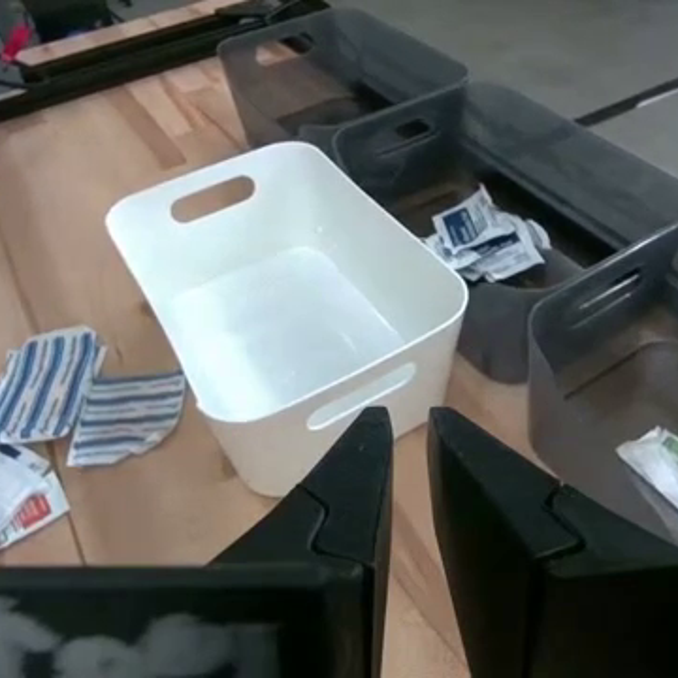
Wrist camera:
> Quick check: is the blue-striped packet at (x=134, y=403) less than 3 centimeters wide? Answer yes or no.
no
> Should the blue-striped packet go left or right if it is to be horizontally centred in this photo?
right
